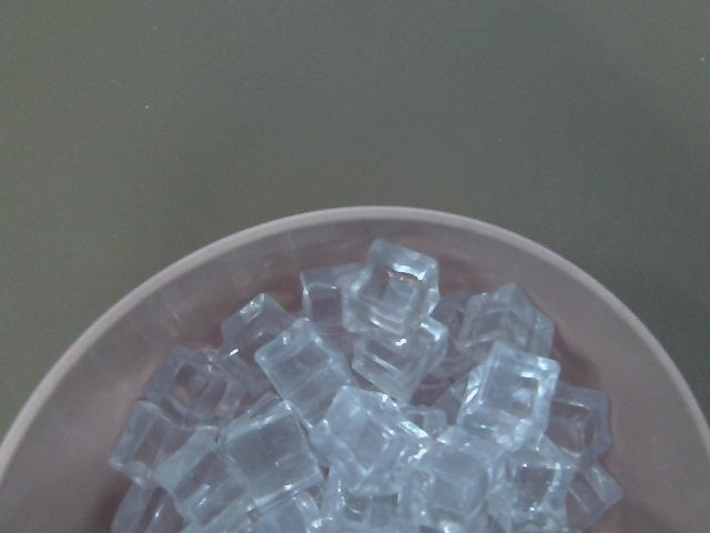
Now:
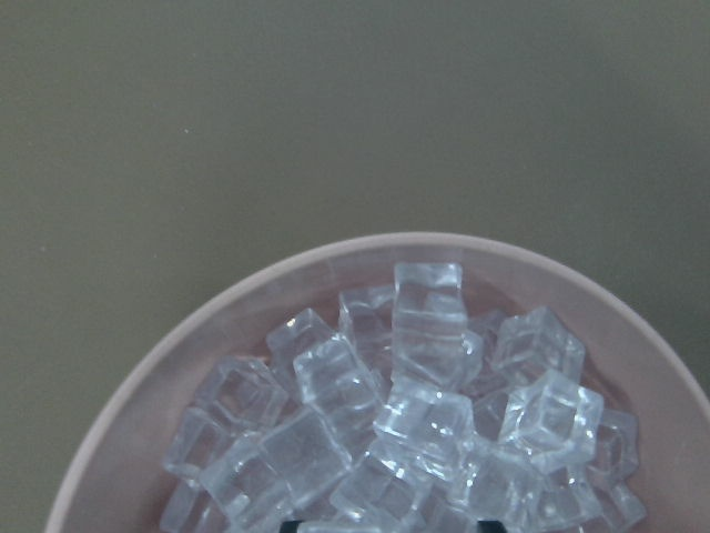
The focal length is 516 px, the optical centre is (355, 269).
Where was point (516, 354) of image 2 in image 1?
[483, 334]
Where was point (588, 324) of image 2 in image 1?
[558, 300]
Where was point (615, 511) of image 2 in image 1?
[589, 493]
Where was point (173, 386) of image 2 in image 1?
[118, 379]
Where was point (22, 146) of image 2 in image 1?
out of view
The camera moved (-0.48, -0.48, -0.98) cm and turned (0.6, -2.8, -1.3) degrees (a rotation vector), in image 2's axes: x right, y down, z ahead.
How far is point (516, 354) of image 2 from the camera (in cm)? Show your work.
Match in image 1: (483, 334)
Lens distortion: small
Without the rotation = (483, 334) rotated by (-0.6, 2.8, 1.3) degrees = (509, 344)
Shift in y = 344 - 354 = -10 px
Pixels from centre = 344 - 269 = 75 px
Depth = (focal length * move down - pixels from centre * move ahead) / shift = (516 * (-0.48) - 75 * (-0.98)) / (-10) = (-247.68 - (-73.5)) / (-10) = -174.18 / (-10) = 17.4 cm
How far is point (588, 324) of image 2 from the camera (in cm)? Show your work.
Match in image 1: (558, 300)
Lens distortion: small
Without the rotation = (558, 300) rotated by (-0.6, 2.8, 1.3) degrees = (587, 311)
Shift in y = 311 - 324 = -13 px
Pixels from centre = 311 - 269 = 42 px
Depth = (focal length * move down - pixels from centre * move ahead) / shift = (516 * (-0.48) - 42 * (-0.98)) / (-13) = (-247.68 - (-41.16)) / (-13) = -206.52 / (-13) = 15.9 cm
